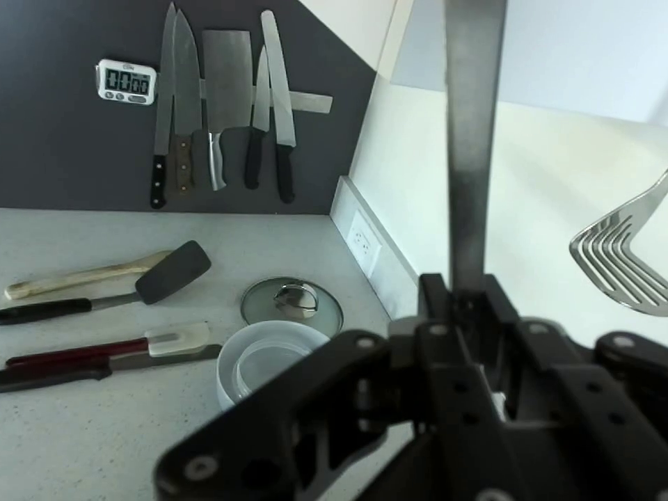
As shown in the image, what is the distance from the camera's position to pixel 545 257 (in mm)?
607

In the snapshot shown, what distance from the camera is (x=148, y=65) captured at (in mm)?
866

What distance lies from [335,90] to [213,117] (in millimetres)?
235

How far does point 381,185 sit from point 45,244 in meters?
0.588

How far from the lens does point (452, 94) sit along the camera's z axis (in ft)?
0.376

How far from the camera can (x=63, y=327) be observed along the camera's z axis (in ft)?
2.429

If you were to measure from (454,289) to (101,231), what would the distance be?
907 millimetres

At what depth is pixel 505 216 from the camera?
67.3 centimetres

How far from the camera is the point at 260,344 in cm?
71.7

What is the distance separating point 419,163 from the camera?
853 millimetres

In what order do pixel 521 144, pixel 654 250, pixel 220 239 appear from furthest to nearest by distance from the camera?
pixel 220 239, pixel 521 144, pixel 654 250

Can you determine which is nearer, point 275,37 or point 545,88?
point 545,88

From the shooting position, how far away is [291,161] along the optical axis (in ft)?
3.450

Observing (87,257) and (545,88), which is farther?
(87,257)

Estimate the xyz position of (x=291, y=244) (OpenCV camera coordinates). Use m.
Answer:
(-0.085, -0.012, 1.033)

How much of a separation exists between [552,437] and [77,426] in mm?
660

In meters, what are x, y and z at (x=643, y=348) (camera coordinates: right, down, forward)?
(0.071, 0.023, 0.114)

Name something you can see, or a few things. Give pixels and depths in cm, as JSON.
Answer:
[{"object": "pale bowl", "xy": [277, 328], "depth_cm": 73.9}, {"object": "desk", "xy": [86, 432], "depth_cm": 62.2}, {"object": "silver utensil", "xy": [474, 140], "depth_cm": 12.0}, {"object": "slotted turner", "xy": [629, 265], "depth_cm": 39.3}]
